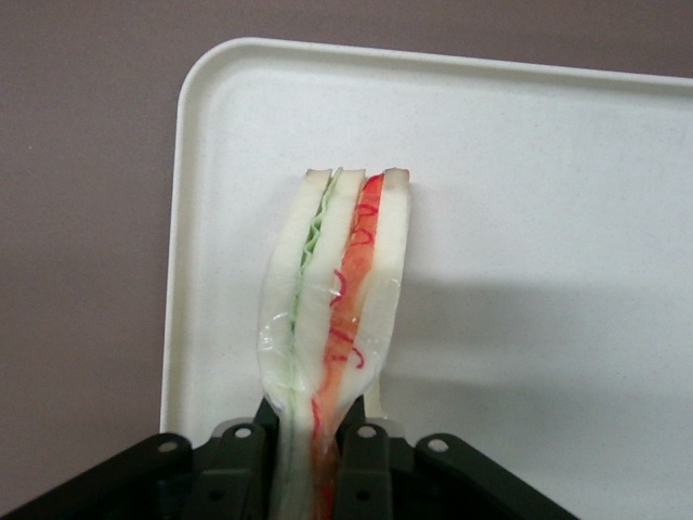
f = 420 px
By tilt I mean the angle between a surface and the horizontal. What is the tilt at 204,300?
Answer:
2 degrees
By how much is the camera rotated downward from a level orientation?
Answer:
83 degrees
